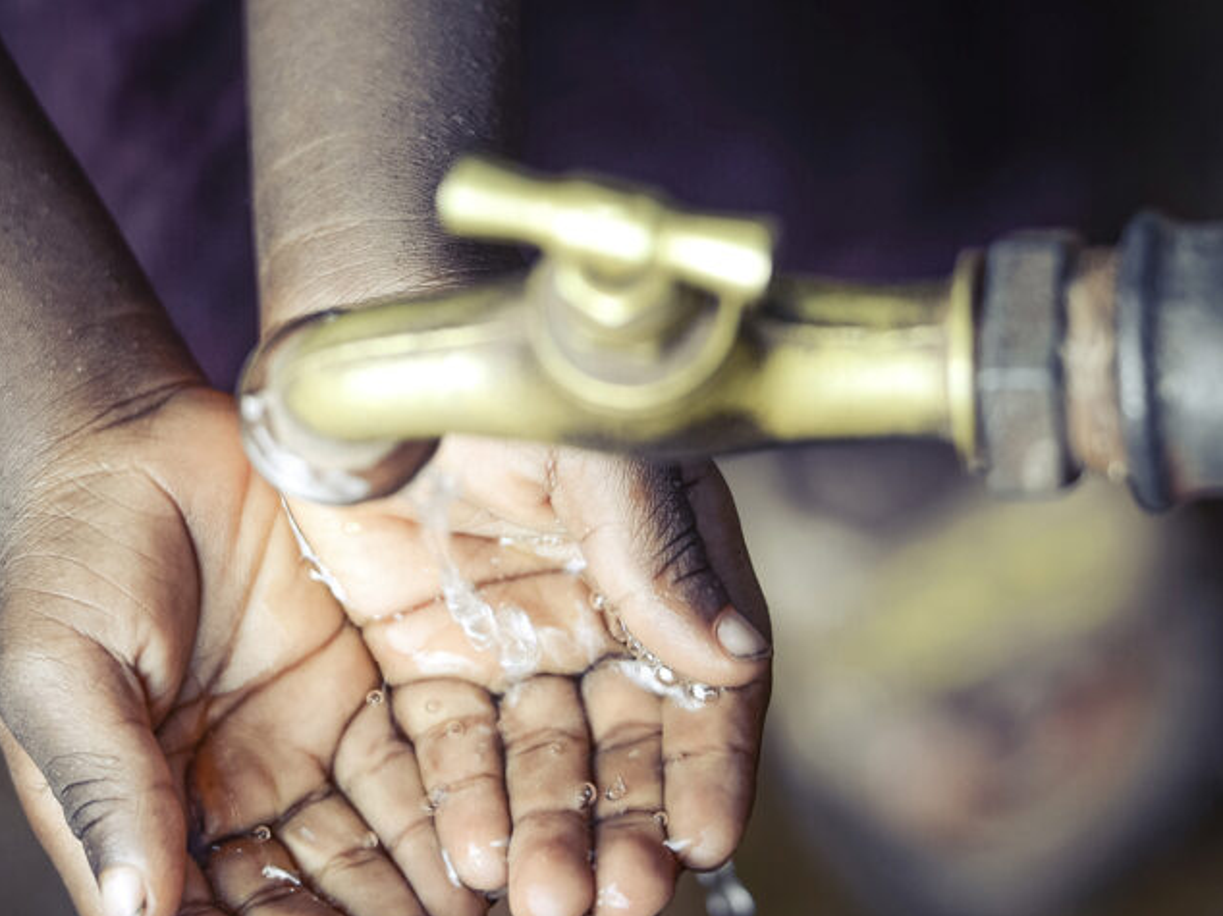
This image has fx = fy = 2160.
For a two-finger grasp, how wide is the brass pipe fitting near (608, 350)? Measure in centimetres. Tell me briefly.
About 3.1 cm across.

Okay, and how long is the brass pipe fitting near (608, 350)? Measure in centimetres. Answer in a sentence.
It's 8.4 cm long.

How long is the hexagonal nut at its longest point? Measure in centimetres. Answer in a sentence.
My estimate is 2.9 cm.

